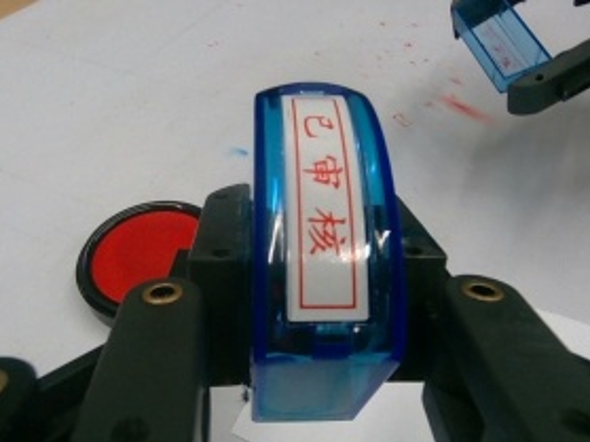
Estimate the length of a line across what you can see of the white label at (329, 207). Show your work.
Physical size: about 1.3 cm
Edge pixels: (287, 209), (363, 207)
Apparent size = sqrt((363 - 287)^2 + (209 - 207)^2) = 76 px
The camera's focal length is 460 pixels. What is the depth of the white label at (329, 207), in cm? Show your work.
Distance = focal length * physical size / apparent size = 460 * 1.3 / 76 = 7.9 cm
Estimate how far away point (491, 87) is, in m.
0.32
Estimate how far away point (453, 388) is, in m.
0.07
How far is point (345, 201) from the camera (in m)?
0.08
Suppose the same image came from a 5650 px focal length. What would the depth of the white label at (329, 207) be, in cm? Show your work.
Distance = focal length * physical size / apparent size = 5650 * 1.3 / 76 = 96.6 cm
